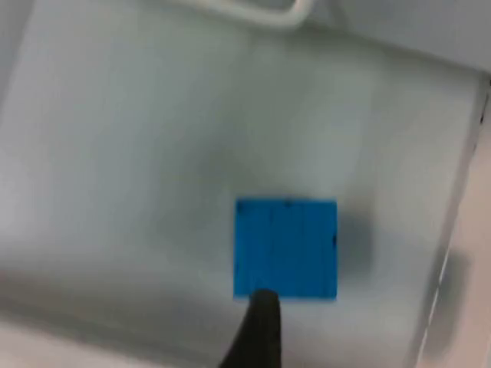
The blue block: how wide? (in cm)
Answer: 4.9 cm
Estimate the distance between the camera and the blue block. (in cm)
Answer: 22.5 cm
